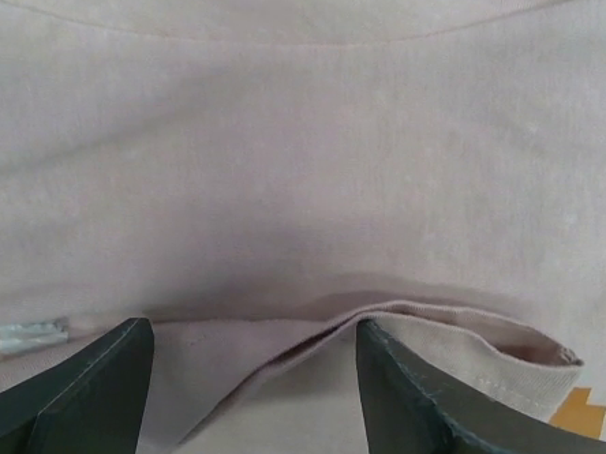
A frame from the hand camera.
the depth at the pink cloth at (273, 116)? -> 14.9 centimeters
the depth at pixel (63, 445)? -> 8.4 centimeters
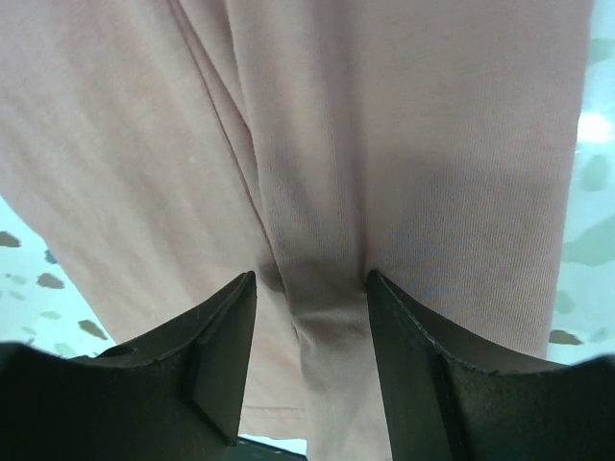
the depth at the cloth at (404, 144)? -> 11.8 centimeters
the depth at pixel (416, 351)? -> 8.1 centimeters
